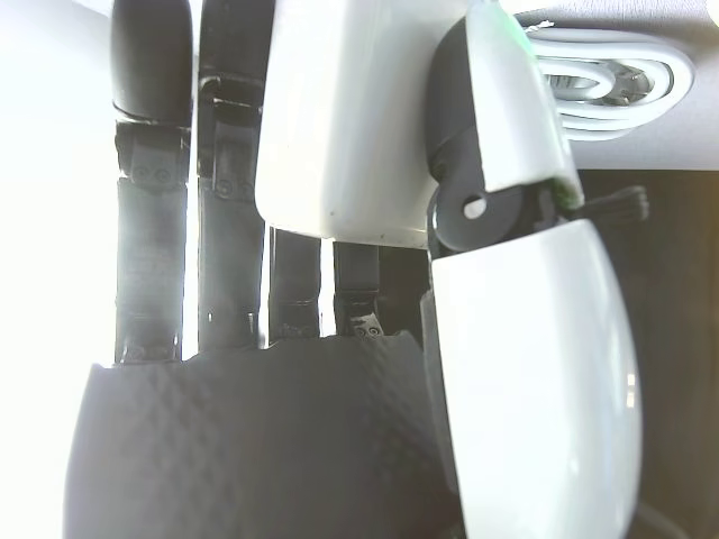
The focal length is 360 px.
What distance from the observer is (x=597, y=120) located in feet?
0.664

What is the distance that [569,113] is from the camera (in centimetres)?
20.0
